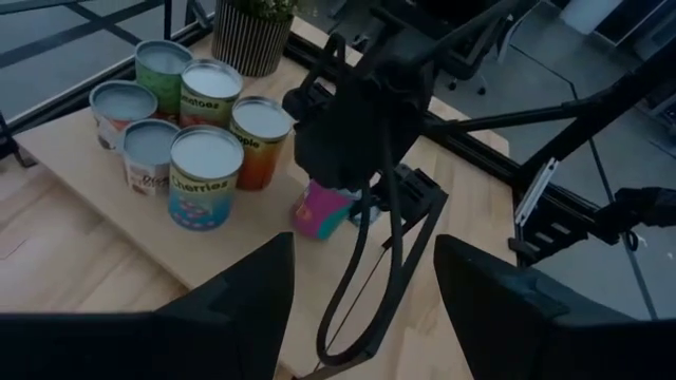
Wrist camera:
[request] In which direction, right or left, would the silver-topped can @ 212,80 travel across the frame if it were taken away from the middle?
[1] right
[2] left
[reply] 2
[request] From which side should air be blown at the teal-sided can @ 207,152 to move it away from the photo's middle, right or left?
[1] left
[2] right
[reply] 2
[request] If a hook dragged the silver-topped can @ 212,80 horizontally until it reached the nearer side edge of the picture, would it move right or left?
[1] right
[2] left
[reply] 2
